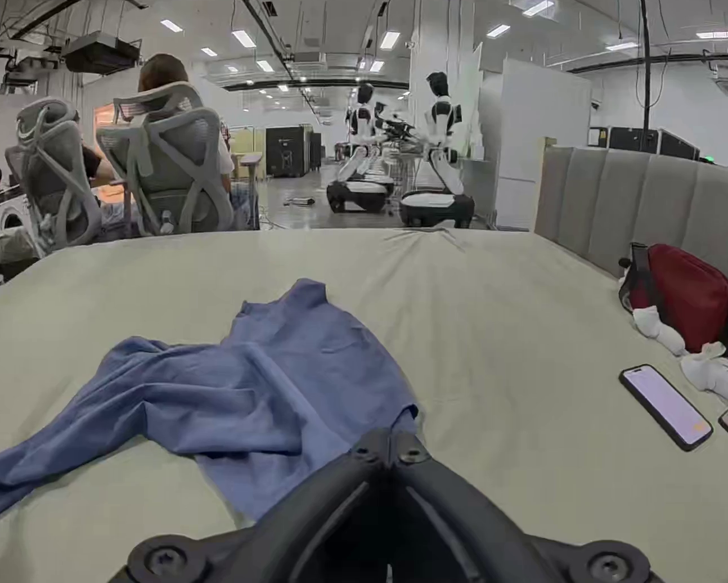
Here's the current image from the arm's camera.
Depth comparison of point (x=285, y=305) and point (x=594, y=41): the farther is point (x=594, y=41).
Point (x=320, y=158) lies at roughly 7070 millimeters from the camera.
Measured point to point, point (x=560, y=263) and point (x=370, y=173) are 3968 millimeters apart.
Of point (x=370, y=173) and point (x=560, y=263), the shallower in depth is point (x=560, y=263).
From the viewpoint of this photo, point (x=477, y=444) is 282 millimeters away.
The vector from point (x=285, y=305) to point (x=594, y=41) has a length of 8705 millimeters.
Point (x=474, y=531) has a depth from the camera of 55 millimeters.
